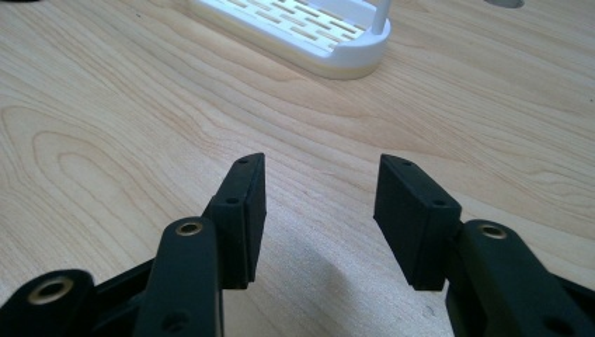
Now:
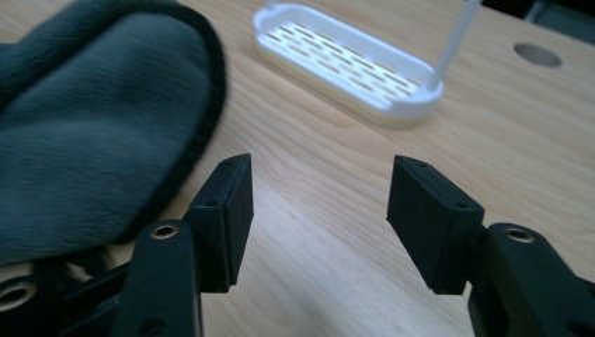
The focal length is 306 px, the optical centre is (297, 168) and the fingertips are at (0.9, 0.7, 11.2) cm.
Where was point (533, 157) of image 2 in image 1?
[489, 100]
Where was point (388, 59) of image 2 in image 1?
[335, 7]
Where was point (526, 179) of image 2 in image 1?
[481, 122]
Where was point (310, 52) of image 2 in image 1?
[249, 3]
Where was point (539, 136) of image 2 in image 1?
[496, 78]
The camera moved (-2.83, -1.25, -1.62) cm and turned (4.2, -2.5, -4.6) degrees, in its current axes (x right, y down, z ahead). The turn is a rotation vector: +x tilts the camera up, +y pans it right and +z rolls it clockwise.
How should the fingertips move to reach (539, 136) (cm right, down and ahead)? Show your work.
Same point in image 1: (496, 78)
Lens distortion: small
Corrected for the turn = (496, 78) rotated by (-4.2, 2.5, 4.6) degrees = (518, 116)
Parallax in x = 518 − 539 = -21 px
Pixels from centre = 518 − 297 = 221 px
Depth = (focal length × move right − pixels from centre × move ahead) ÷ parallax = (306 × (-2.83) − 221 × (-1.62)) ÷ (-21) = (-865.98 − (-358.02)) ÷ (-21) = -507.96 ÷ (-21) = 24.2 cm
Right of the camera ≈ 19.4 cm
Down from the camera ≈ -2.5 cm
Offset = (right, down, depth) − fingertips = (19.4, -2.5, 24.2) − (0.9, 0.7, 11.2) = (18.5, -3.2, 13.0) cm
Is that point where the fingertips would close? no
